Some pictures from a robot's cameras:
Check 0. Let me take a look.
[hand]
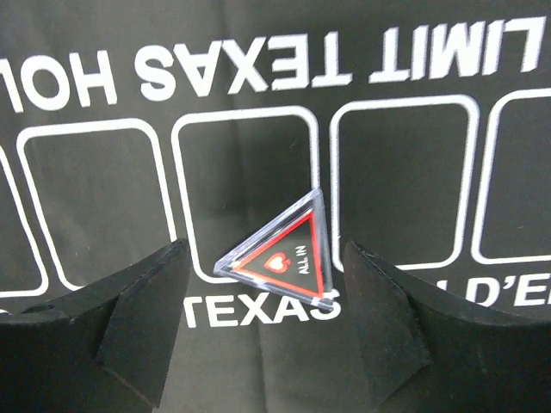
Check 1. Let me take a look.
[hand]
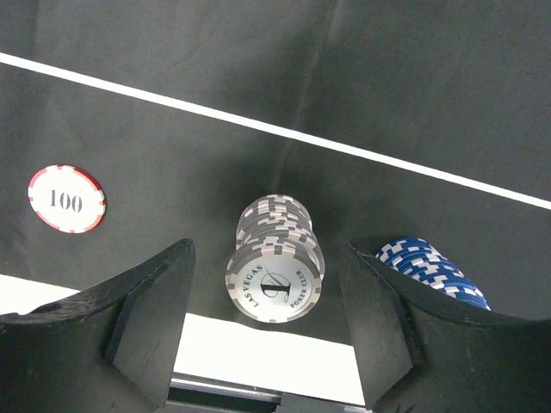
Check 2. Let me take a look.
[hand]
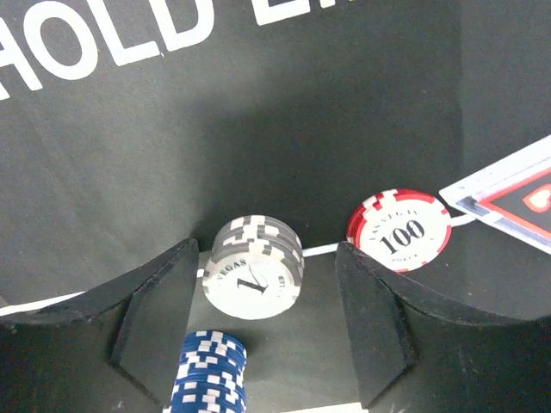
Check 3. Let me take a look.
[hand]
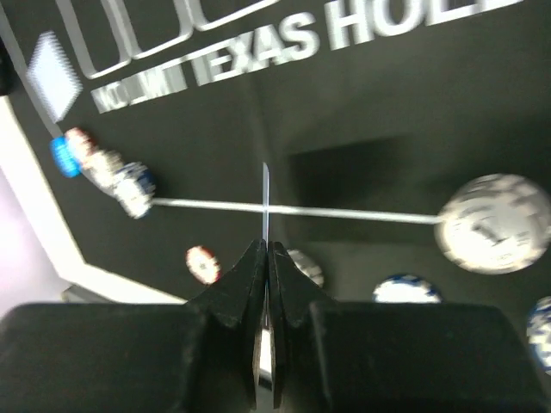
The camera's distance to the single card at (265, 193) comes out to 23.8 centimeters.
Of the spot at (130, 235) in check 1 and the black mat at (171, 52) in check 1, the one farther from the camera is the spot at (130, 235) in check 1.
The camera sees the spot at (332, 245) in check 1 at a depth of 19.9 centimeters.
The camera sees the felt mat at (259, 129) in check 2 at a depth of 12.4 centimeters.
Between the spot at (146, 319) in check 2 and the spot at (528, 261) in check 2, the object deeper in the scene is the spot at (528, 261) in check 2.
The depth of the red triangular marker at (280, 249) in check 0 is 18.0 centimeters.
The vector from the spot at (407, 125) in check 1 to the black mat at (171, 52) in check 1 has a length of 12.0 centimeters.
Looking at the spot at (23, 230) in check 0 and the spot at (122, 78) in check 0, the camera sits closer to the spot at (122, 78) in check 0.
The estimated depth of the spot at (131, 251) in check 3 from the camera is 42.9 centimeters.
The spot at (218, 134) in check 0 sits 16.7 centimeters from the camera.
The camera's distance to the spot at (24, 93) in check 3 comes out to 42.5 centimeters.
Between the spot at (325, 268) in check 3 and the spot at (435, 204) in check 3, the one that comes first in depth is the spot at (435, 204) in check 3.
